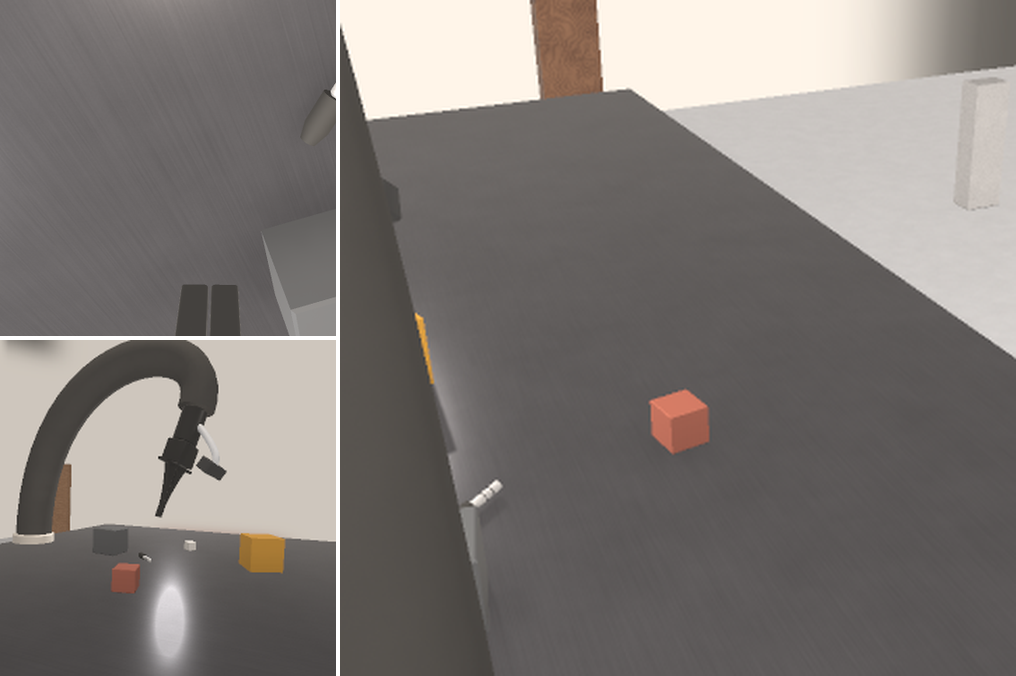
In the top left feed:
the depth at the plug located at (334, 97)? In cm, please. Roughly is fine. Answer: 18
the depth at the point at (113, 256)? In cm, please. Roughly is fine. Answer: 23
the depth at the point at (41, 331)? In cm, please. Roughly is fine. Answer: 25
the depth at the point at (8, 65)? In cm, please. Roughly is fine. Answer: 17
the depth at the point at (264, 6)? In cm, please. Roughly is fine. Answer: 17
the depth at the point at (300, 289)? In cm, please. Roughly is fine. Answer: 19
